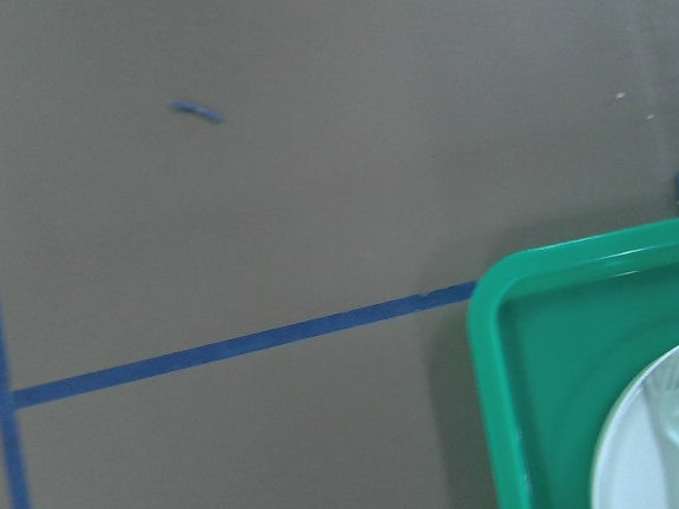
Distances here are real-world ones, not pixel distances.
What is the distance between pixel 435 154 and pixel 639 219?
131mm

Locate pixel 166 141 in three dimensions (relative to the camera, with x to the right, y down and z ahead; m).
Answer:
(-0.099, -0.064, 0.317)

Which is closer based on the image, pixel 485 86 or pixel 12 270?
pixel 12 270

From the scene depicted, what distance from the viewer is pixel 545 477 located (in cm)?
31.1

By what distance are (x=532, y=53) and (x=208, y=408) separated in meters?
0.284

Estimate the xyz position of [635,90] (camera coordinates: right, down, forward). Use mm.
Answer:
(183, -102, 336)

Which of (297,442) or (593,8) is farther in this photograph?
(593,8)

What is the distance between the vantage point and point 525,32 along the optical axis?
13.16 inches

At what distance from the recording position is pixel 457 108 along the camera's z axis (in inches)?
12.91

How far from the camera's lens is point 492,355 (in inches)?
11.27

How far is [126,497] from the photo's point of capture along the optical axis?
29.9cm

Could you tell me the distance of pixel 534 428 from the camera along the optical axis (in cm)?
31.3

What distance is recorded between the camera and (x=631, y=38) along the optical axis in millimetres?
338

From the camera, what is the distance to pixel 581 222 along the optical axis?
1.073 feet

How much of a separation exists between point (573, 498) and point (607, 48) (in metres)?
0.272

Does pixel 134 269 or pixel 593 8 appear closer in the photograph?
pixel 134 269

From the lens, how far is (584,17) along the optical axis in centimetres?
33.7

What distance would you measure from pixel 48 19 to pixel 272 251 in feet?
0.608

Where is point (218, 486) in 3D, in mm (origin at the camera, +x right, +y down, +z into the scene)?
(-67, 128, 302)

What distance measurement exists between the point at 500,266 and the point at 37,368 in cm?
25.9

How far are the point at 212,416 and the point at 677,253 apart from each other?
28.9cm
